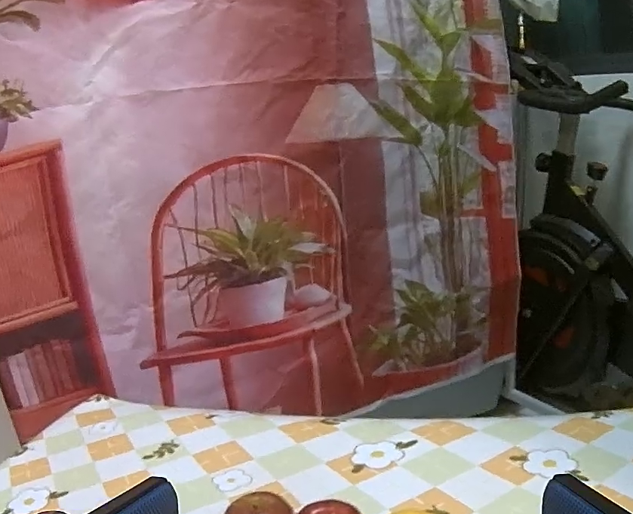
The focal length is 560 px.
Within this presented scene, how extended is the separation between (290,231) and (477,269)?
49.9 centimetres

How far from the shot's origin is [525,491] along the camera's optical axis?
449 millimetres

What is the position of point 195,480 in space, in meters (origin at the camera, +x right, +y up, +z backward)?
(-0.130, -0.227, -0.542)

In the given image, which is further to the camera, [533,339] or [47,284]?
[533,339]

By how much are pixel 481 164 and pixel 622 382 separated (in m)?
0.705

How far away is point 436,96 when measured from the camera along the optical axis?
4.002 feet

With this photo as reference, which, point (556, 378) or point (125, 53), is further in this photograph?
point (556, 378)

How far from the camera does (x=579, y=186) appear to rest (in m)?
1.306

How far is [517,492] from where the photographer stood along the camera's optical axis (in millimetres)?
451

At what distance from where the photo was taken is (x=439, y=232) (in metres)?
1.274

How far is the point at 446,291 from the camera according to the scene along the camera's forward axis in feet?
4.278

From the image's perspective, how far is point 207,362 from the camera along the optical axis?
41.86 inches

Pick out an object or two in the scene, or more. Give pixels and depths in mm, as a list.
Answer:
- checked tablecloth (461, 463): 514 mm

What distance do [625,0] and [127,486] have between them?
5.874 ft

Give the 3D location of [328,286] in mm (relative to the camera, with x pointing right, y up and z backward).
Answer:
(25, -61, -1164)

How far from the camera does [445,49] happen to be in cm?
121.2

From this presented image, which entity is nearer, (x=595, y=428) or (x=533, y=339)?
(x=595, y=428)

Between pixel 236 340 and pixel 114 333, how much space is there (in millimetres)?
242
